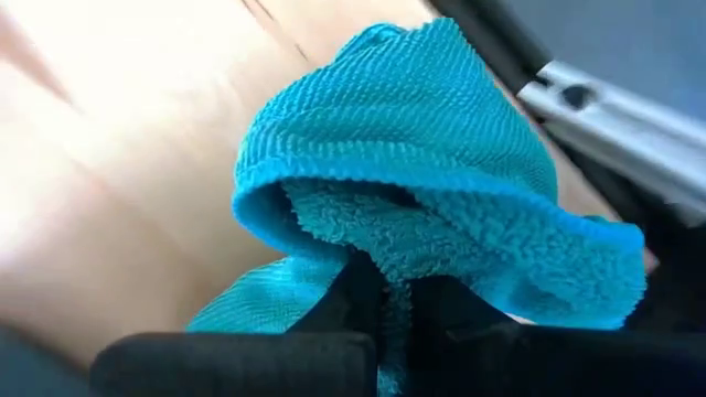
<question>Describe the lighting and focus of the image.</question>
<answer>Bright glare on the left, blurry background</answer>
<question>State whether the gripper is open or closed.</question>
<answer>Closed, pinching something</answer>
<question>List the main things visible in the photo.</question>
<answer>Teal cloth, wooden surface, black gripper jaws, silver metal piece</answer>
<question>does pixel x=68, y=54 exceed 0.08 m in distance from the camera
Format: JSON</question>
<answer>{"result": true}</answer>
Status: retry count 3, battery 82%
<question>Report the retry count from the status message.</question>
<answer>3</answer>
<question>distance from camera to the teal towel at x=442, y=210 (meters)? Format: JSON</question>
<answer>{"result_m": 0.083}</answer>
